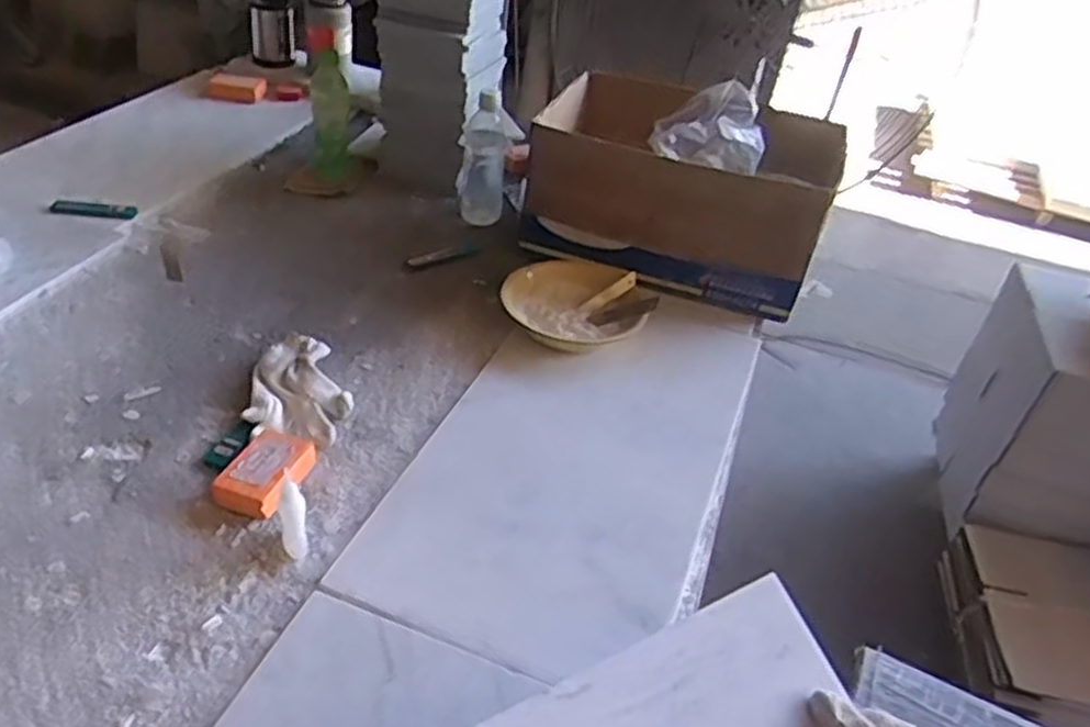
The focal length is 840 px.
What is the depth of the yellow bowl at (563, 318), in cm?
109.8
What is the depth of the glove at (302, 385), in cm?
94.8
